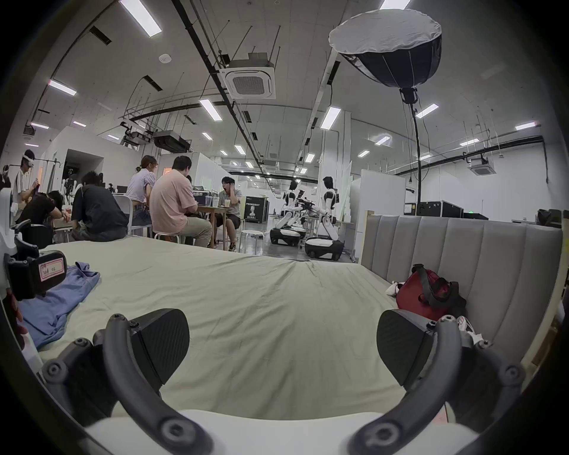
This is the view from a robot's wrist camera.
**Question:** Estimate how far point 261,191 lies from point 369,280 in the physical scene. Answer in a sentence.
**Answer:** The straight-line distance between point 369,280 and point 261,191 is 7.674 m.

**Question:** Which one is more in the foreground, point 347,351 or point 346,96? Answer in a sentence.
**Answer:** Between point 347,351 and point 346,96, the one that comes first in depth is point 347,351.

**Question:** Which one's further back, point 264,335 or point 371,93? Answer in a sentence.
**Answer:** Of the two, point 264,335 and point 371,93, the farther is point 371,93.

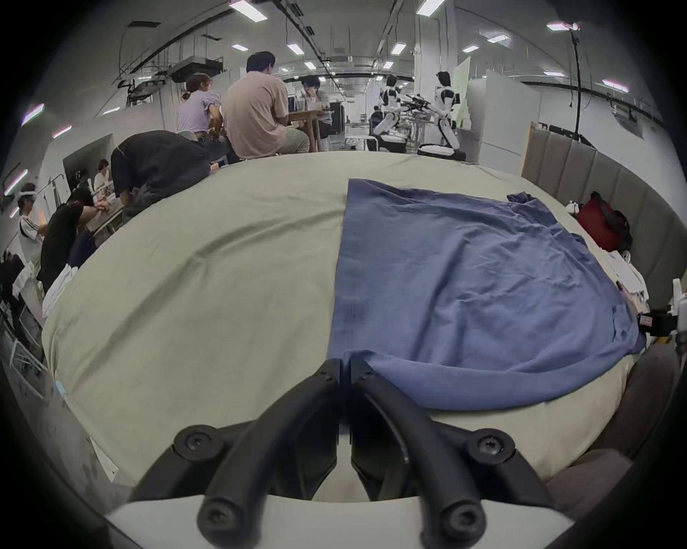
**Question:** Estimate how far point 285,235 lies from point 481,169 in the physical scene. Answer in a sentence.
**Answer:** The straight-line distance between point 481,169 and point 285,235 is 1.038 m.

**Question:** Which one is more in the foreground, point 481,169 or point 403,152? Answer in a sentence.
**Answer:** Between point 481,169 and point 403,152, the one that comes first in depth is point 481,169.

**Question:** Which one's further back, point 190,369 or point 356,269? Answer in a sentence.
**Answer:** Of the two, point 190,369 and point 356,269, the farther is point 356,269.

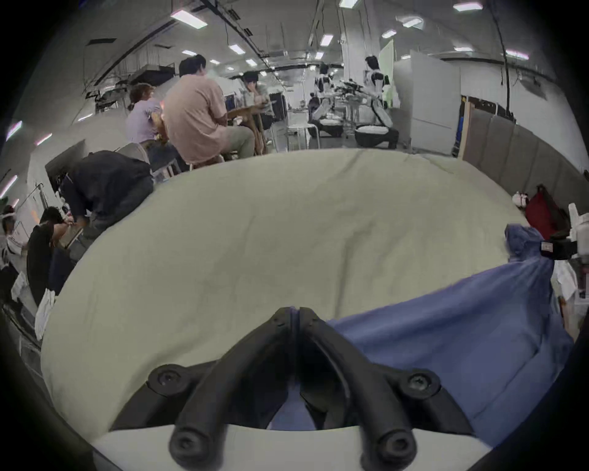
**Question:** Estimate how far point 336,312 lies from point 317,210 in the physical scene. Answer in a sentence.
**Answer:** The straight-line distance between point 317,210 and point 336,312 is 0.224 m.

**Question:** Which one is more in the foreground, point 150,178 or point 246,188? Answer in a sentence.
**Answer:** Between point 150,178 and point 246,188, the one that comes first in depth is point 246,188.

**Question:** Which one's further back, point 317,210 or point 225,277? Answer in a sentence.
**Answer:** Of the two, point 317,210 and point 225,277, the farther is point 317,210.

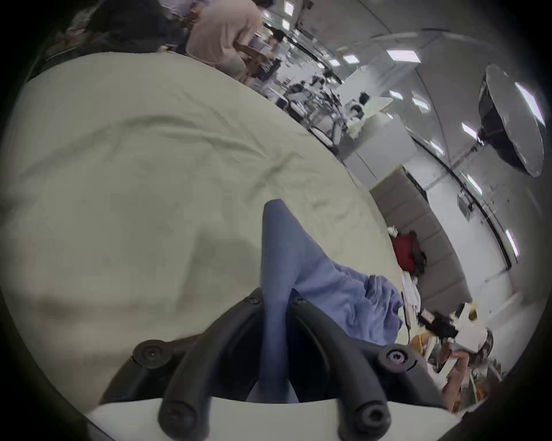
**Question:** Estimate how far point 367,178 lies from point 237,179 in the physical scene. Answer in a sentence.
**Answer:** The straight-line distance between point 237,179 and point 367,178 is 3.692 m.

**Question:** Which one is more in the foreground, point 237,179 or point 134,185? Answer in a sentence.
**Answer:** Between point 237,179 and point 134,185, the one that comes first in depth is point 134,185.

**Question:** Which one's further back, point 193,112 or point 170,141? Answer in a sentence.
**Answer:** Of the two, point 193,112 and point 170,141, the farther is point 193,112.

